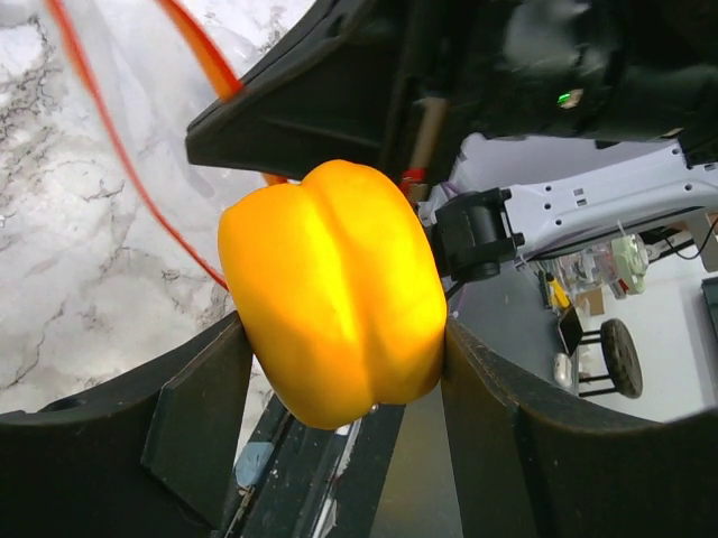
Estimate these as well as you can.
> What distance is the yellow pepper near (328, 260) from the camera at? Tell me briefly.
I'd say 123 millimeters.
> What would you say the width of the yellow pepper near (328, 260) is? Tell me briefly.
Best guess: 58 millimeters.
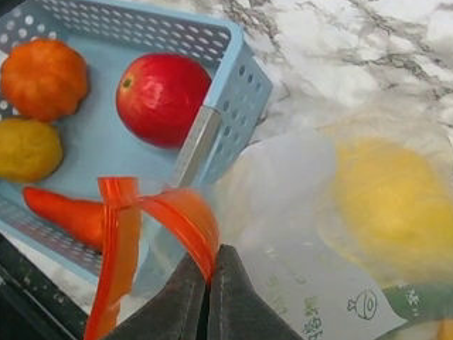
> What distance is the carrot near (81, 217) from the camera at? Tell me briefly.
I'd say 470 millimeters.
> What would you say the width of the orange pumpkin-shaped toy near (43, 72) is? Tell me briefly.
Best guess: 81 millimeters.
